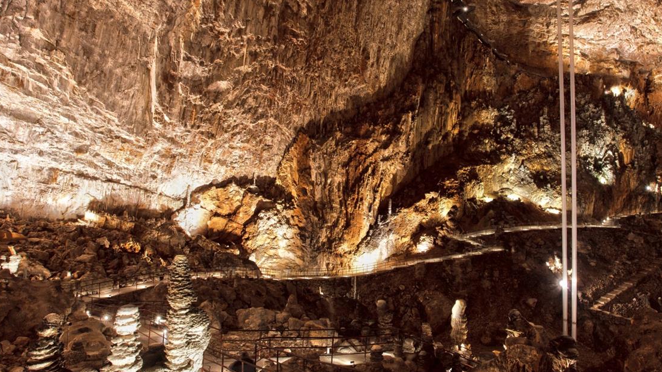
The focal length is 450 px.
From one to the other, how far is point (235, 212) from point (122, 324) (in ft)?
45.6

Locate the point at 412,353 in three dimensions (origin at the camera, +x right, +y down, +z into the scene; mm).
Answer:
(2128, 4368, 11306)

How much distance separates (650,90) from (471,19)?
10948mm

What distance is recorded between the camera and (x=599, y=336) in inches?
501

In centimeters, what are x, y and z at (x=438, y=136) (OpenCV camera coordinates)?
(567, -259, 2336)

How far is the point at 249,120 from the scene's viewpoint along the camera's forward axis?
19101 millimetres

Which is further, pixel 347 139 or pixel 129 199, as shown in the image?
pixel 347 139

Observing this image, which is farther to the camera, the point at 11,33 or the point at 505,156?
the point at 505,156

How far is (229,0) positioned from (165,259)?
928cm

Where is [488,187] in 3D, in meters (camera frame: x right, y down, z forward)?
(7.86, 0.07, 21.80)

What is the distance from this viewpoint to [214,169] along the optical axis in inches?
771

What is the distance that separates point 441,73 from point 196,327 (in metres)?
19.8

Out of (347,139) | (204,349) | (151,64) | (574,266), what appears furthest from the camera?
(347,139)

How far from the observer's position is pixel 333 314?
16.0 m

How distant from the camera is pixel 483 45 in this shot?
80.5 feet

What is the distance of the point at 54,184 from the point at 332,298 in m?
10.4

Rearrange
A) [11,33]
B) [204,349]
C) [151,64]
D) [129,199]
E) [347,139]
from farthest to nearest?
[347,139] → [129,199] → [151,64] → [11,33] → [204,349]

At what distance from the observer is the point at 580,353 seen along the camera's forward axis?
10.6 m

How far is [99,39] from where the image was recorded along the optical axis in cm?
1355

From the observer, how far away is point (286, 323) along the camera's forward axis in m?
12.4

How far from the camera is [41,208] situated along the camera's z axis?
1598cm

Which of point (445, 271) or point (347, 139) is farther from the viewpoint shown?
point (347, 139)

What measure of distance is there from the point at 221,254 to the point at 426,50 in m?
15.2
